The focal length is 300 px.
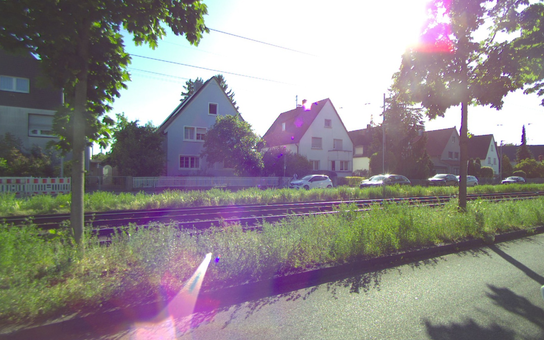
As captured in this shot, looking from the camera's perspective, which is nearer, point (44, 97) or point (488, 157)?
point (44, 97)

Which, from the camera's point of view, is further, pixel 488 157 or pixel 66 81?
pixel 488 157

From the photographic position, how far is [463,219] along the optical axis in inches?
263

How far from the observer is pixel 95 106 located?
4175 mm

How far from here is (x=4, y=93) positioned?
22443 mm

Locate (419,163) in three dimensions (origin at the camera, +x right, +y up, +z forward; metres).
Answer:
(18.74, 0.72, 37.74)

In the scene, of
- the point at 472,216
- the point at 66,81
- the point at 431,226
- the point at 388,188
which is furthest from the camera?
the point at 388,188

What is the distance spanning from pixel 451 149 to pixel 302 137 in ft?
111

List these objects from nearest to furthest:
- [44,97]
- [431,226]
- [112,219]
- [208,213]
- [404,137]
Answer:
[431,226]
[112,219]
[208,213]
[44,97]
[404,137]

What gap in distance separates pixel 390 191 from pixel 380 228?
48.1 feet

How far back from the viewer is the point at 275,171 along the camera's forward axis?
34.6 metres

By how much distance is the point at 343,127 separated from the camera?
40.7m

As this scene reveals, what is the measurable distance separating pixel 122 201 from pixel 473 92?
11967 mm

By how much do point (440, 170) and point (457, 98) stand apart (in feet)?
163

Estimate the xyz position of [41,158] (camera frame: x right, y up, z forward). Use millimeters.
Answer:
(-16768, 815, 21333)

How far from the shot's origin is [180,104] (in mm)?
35895

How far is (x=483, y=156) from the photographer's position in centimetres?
6077

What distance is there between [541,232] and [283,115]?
132 ft

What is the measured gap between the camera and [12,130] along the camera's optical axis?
2267 centimetres

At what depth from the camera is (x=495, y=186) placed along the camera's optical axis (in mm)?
26240

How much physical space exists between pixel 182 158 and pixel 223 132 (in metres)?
9.77

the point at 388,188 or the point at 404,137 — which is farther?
the point at 404,137

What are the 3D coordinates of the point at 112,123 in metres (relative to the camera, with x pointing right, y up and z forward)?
(-2.32, 0.65, 4.27)
